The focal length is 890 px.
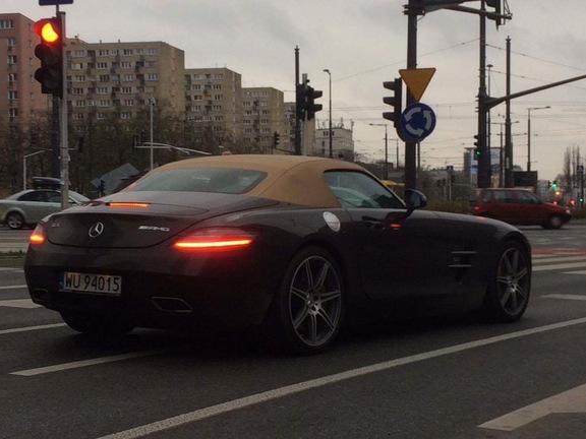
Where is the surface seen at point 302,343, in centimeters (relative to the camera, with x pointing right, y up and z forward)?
(6, -80, 569)

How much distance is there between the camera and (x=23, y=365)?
5405 millimetres

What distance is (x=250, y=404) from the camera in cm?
444

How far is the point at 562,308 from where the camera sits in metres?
8.63

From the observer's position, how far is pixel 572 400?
4.65 metres

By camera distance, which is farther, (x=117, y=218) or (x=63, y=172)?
(x=63, y=172)

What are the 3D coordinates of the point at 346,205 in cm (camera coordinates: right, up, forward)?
(38, 10, 626)

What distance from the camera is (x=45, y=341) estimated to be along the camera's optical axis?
6244mm

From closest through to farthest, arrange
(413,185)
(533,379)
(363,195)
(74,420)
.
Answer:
(74,420), (533,379), (363,195), (413,185)

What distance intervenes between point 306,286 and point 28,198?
26.6 metres

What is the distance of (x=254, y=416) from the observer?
13.9 feet

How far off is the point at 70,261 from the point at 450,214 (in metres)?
3.11

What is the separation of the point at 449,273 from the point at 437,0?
469 inches

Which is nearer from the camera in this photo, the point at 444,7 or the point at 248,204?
the point at 248,204

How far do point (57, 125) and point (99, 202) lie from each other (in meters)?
32.1

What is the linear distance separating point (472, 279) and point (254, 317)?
8.13 ft

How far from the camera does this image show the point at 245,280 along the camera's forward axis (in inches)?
209

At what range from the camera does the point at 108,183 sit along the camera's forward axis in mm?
36443

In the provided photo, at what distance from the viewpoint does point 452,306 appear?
23.2ft

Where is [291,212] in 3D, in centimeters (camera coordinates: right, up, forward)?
(-1, 4, 572)

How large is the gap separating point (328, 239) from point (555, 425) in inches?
84.0

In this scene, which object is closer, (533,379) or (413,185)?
(533,379)

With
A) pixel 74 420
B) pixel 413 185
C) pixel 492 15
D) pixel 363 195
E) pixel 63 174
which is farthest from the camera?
pixel 492 15
